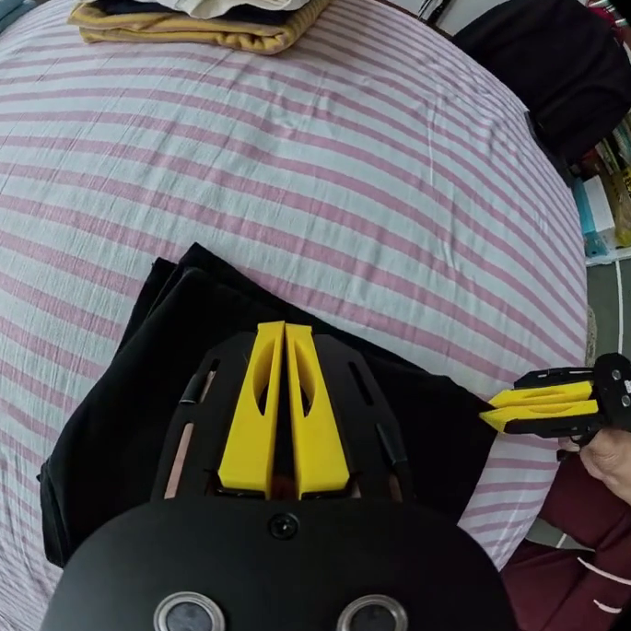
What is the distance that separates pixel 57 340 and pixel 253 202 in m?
0.20

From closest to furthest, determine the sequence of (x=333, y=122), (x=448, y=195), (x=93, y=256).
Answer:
(x=93, y=256), (x=333, y=122), (x=448, y=195)

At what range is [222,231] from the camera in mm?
191

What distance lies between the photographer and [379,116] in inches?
9.68

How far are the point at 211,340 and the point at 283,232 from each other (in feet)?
0.34

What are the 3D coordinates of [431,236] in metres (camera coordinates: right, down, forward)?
(0.120, -0.080, 0.249)

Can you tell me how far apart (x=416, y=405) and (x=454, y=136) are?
33.4 centimetres

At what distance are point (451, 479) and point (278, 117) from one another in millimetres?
415

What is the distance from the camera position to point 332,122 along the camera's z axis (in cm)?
22.8

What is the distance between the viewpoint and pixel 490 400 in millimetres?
267

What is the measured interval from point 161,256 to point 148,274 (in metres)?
0.02

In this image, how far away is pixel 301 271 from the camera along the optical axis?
0.21 meters

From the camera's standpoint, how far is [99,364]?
6.10 inches

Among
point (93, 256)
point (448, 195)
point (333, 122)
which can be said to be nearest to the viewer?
point (93, 256)

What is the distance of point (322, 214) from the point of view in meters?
0.22

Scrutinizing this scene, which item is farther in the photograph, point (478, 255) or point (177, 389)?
point (478, 255)

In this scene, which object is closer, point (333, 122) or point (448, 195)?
point (333, 122)

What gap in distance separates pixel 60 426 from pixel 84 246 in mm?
158

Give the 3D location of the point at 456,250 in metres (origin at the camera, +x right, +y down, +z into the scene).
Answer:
(0.154, -0.070, 0.259)

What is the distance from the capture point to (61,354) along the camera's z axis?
14.3cm

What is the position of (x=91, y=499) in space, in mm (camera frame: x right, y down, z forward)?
(-176, 152, 124)

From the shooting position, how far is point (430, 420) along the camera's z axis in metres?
0.22

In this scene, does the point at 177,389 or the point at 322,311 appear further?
the point at 322,311
